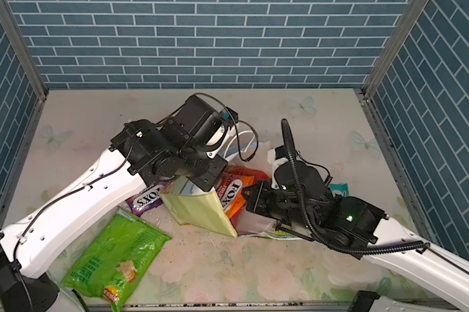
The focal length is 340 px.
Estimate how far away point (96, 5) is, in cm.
101.0
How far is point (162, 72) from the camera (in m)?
1.217
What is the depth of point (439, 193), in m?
0.933
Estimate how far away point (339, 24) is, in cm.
107.0
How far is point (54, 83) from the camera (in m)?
1.247
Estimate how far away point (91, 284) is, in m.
0.785
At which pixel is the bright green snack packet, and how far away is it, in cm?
(110, 267), 80.4 cm
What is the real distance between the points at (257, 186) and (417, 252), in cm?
27.0
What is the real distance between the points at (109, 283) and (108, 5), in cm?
75.0
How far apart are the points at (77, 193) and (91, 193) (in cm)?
1.8
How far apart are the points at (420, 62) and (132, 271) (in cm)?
97.5
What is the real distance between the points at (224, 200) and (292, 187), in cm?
24.8
